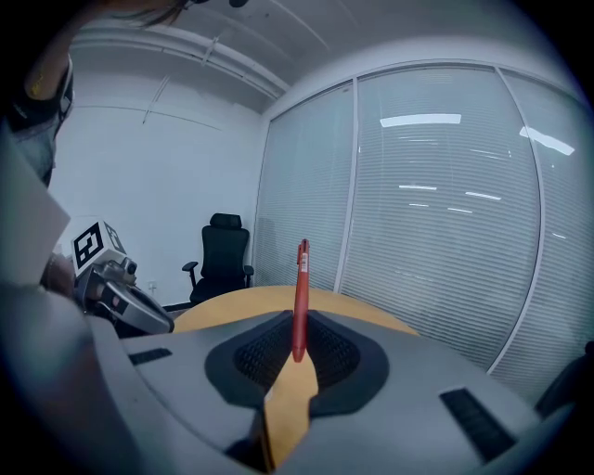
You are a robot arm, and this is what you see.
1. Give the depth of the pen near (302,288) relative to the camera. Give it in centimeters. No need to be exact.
about 13 cm
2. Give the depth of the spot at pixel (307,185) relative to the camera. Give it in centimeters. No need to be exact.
about 105 cm
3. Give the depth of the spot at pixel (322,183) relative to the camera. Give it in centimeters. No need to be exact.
about 95 cm
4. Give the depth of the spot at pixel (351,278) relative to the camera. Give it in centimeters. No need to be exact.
about 83 cm
